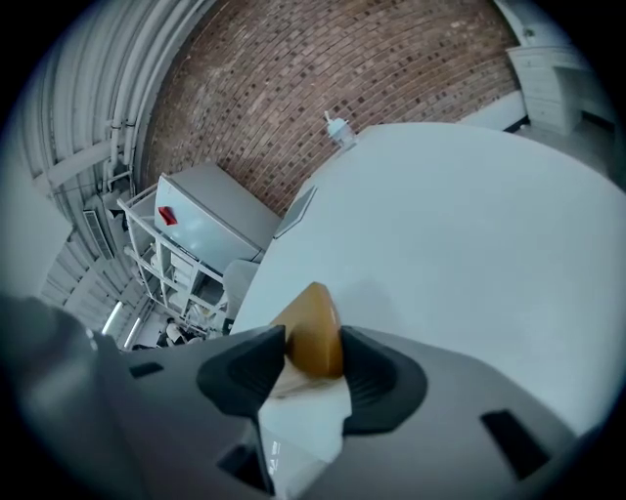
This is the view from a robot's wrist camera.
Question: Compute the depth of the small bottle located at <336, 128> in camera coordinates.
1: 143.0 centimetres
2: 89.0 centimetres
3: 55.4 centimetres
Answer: 3

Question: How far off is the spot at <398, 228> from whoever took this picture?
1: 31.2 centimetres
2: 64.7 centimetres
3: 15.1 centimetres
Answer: 3

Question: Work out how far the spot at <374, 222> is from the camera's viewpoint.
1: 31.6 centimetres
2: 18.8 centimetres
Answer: 2

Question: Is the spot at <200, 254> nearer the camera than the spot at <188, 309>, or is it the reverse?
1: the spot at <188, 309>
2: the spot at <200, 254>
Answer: 2

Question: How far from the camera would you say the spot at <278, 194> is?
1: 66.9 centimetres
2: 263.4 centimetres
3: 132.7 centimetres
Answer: 3

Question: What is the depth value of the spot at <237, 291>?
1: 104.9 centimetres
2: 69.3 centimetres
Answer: 1

